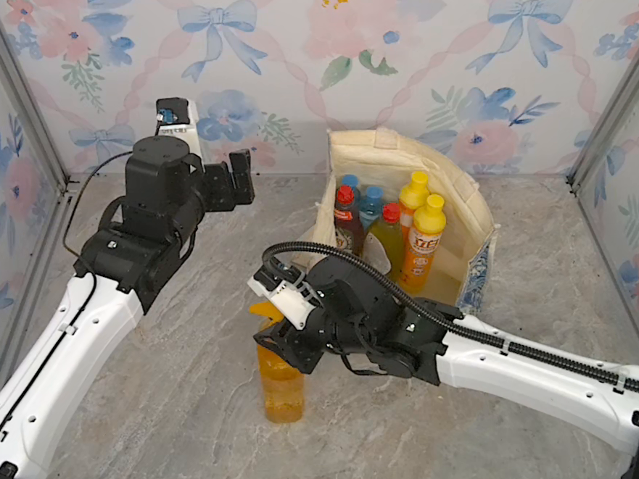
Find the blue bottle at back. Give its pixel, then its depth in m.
(369, 206), 1.007 m
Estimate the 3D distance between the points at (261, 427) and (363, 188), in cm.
46.1
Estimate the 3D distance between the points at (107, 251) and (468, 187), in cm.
55.7
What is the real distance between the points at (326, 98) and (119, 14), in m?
0.425
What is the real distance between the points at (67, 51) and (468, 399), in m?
0.964
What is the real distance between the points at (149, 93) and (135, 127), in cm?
9.9
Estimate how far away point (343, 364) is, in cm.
68.8
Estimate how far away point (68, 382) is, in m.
0.449
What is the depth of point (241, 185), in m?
0.676
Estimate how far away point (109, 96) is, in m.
1.110
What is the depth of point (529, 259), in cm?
110.1
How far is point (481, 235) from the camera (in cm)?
83.4
